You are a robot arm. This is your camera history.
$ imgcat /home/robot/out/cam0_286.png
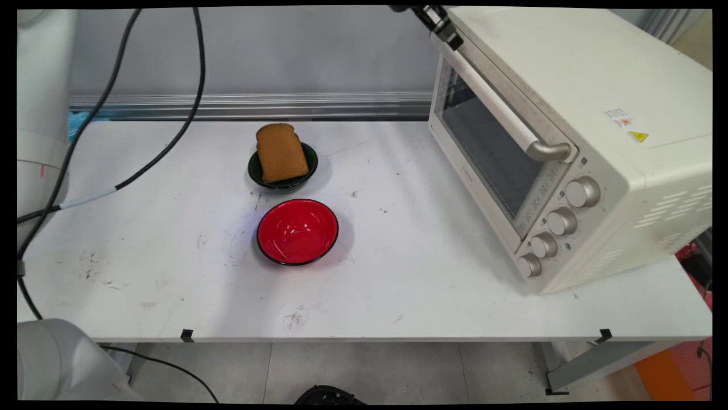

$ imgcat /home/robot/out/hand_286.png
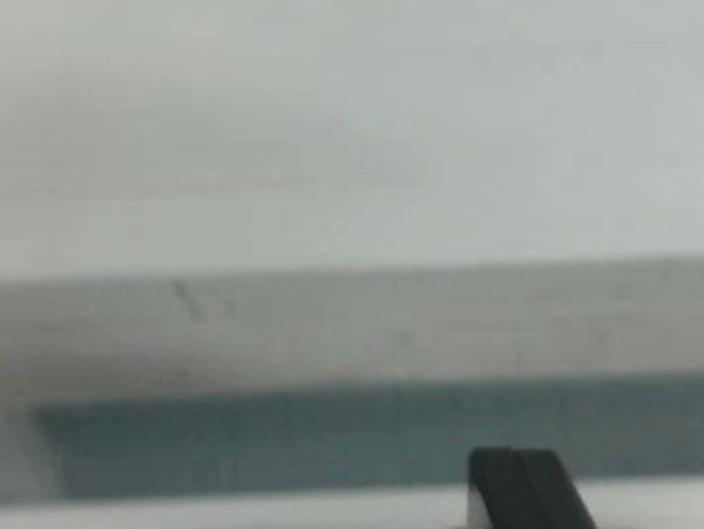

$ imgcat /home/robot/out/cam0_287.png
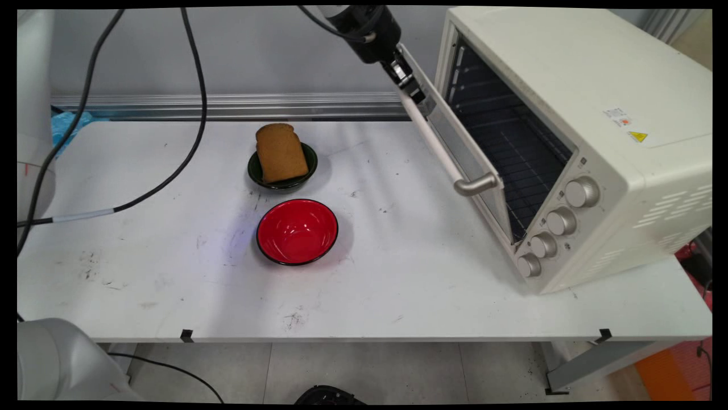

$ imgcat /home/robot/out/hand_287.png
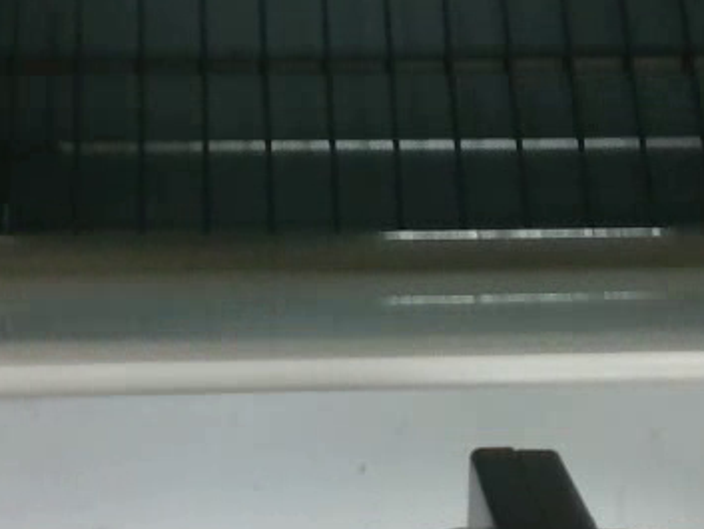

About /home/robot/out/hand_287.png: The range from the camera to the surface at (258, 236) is 45 cm.
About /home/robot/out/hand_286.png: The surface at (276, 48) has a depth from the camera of 26 cm.
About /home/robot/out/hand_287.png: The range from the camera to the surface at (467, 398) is 48 cm.
